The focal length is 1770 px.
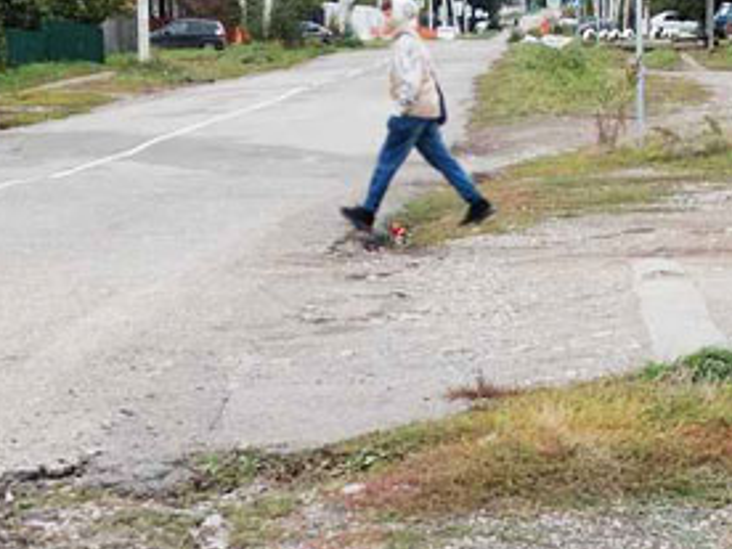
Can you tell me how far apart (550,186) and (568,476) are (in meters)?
10.2

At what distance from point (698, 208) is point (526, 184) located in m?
2.66

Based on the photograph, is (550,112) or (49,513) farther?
(550,112)

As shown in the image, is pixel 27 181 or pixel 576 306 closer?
pixel 576 306

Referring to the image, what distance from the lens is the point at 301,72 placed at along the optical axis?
4935 cm

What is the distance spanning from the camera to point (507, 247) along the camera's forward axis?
480 inches

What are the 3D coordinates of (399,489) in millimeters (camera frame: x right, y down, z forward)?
(110, 711, 5856)

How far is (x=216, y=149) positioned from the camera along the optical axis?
72.1 feet

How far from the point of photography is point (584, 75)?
3584 centimetres

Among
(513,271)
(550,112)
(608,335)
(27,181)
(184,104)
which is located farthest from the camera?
(184,104)

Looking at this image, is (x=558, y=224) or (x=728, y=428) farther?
(x=558, y=224)

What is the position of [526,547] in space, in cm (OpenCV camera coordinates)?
(47, 80, 519)

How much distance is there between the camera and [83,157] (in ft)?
69.9

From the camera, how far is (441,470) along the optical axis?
5.94 metres

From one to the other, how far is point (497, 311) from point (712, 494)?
3937 millimetres

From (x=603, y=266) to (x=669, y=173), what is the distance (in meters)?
6.03

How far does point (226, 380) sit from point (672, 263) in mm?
3659

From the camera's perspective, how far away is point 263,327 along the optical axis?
30.9ft

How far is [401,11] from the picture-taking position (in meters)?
13.1

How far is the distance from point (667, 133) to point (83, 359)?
10600 millimetres

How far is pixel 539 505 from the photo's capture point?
556 centimetres

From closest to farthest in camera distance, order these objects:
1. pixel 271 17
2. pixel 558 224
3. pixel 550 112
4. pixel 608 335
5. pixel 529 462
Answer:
pixel 529 462, pixel 608 335, pixel 558 224, pixel 550 112, pixel 271 17

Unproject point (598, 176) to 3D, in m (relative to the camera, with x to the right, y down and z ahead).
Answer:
(2.18, -0.92, 16.65)
